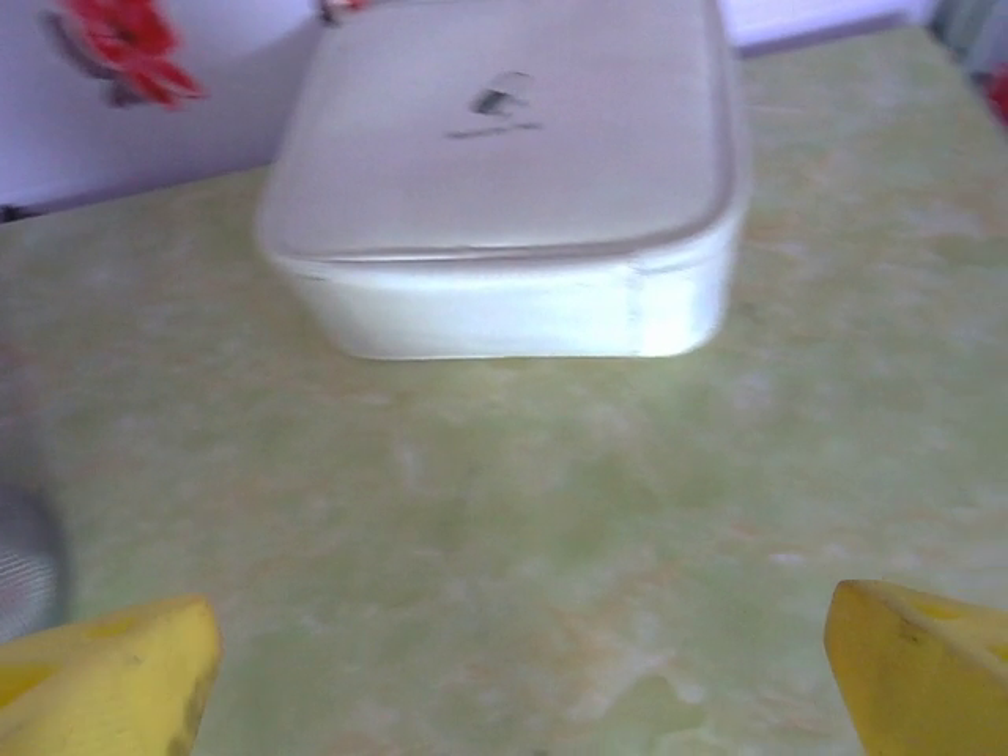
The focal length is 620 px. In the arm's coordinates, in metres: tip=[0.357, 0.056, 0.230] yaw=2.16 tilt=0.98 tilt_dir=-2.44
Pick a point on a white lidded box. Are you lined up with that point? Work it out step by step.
White lidded box: at (504, 189)
Spot straight below the gripper: (608, 701)
Error right in the picture ≈ -0.023 m
Error up in the picture ≈ 0.225 m
Picture right, in the arm's axes = (cos(yaw), sin(yaw)) = (cos(2.16), sin(2.16)) = (-0.556, 0.831)
Picture up, in the arm's axes = (-sin(yaw), cos(yaw)) = (-0.831, -0.556)
Move = error right · picture right + error up · picture up = -0.023 · (-0.556, 0.831) + 0.225 · (-0.831, -0.556) = (-0.174, -0.144) m
Target = tip + move = (0.357, 0.056) + (-0.174, -0.144) = (0.183, -0.088) m
Distance to move = √((-0.174)² + (-0.144)²) = 0.226 m
Lined up (within 0.02 m)? 0.226 ≥ 0.02, so no
